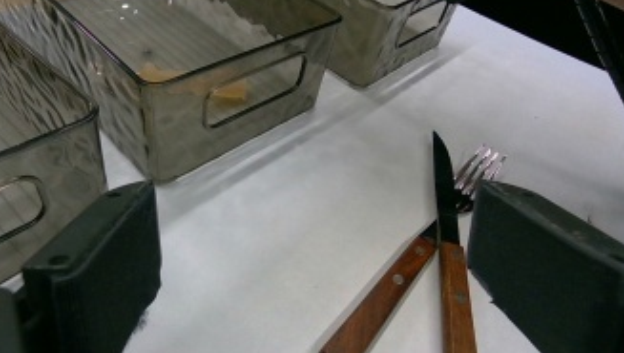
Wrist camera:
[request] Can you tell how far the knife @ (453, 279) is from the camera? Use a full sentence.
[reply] The knife @ (453, 279) sits 9.3 in from the camera.
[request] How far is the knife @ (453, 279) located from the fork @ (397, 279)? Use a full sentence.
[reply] The vector from the knife @ (453, 279) to the fork @ (397, 279) has a length of 1.3 in.
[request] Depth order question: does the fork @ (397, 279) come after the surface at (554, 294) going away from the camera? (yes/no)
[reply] yes
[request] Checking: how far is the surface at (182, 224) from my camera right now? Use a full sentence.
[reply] Judging by eye, the surface at (182, 224) is 9.2 in from the camera.
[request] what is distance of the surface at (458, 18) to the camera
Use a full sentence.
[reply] The z-distance from the camera to the surface at (458, 18) is 20.5 in.
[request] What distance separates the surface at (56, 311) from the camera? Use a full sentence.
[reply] The distance between the lens and the surface at (56, 311) is 2.3 in.
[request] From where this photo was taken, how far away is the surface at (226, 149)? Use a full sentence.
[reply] The camera sees the surface at (226, 149) at a depth of 10.8 in.
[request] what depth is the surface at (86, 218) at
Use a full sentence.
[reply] The z-distance from the camera to the surface at (86, 218) is 3.0 in.
